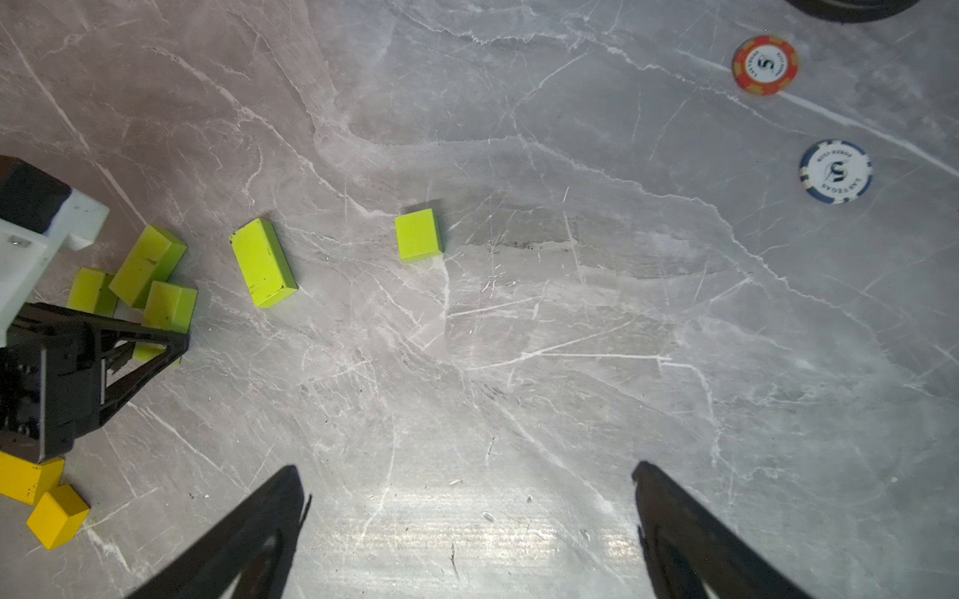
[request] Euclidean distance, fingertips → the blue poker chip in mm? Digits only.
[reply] 306
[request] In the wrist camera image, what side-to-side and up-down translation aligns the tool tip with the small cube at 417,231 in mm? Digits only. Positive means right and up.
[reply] (-40, +15)
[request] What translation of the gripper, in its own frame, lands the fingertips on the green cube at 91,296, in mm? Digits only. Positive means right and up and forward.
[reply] (-323, -42, +188)
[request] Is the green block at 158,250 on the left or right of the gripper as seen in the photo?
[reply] left
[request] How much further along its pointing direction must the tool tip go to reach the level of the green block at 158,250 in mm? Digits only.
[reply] 199
